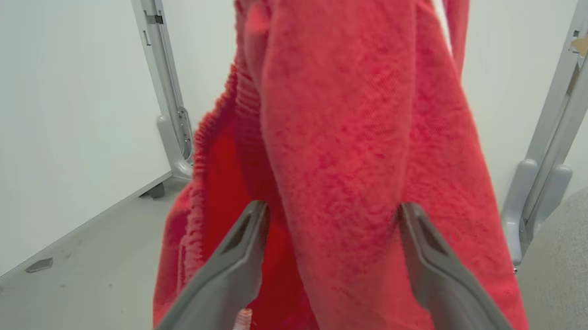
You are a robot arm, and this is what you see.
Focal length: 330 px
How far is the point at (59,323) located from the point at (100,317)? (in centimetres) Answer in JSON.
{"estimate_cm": 8.3}
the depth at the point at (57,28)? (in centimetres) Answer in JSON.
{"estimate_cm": 68.4}
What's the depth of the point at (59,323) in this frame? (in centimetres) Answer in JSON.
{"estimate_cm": 66.3}
